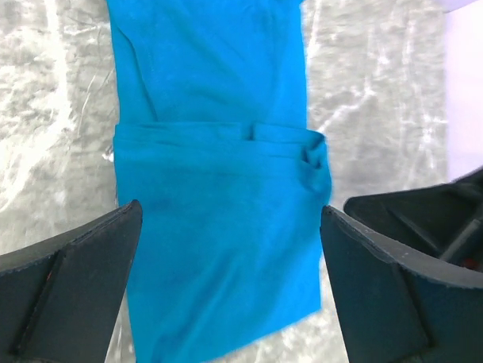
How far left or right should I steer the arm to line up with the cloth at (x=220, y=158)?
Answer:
Left 1.6 centimetres
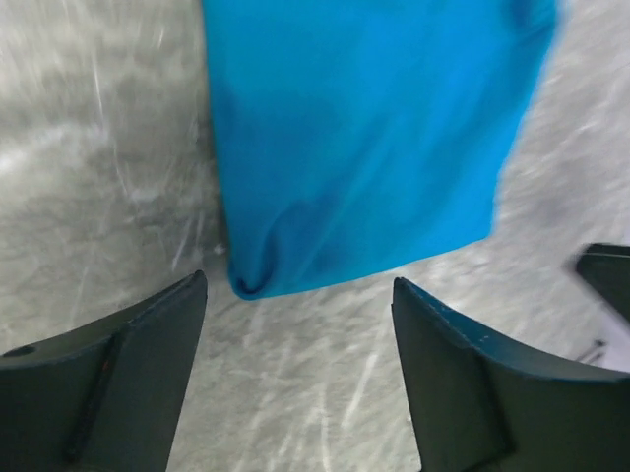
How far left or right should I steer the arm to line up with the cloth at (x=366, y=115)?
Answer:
Right 3.3 centimetres
